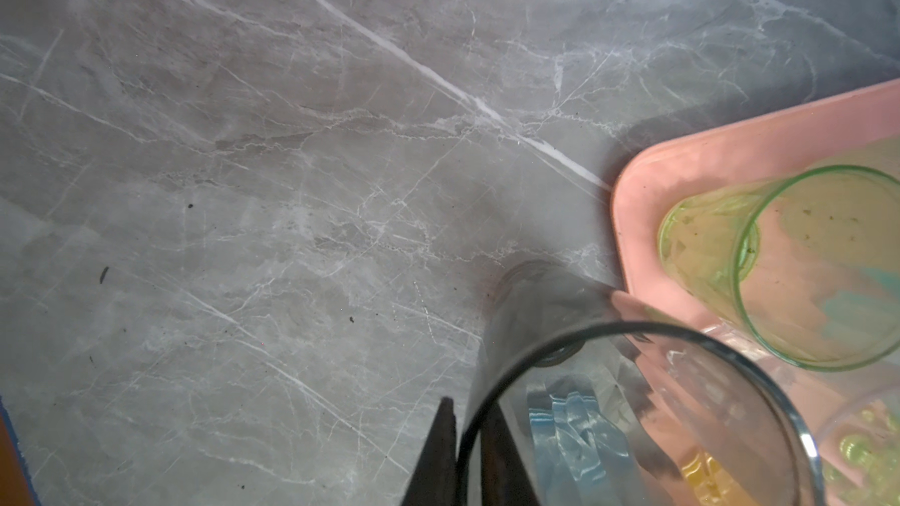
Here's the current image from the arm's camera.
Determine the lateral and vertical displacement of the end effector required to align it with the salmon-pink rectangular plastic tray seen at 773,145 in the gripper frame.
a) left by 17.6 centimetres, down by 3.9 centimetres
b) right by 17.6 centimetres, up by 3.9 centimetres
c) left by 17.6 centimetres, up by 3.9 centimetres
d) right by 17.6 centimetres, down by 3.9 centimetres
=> b
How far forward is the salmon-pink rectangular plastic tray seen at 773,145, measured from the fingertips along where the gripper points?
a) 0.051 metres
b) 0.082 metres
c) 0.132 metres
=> c
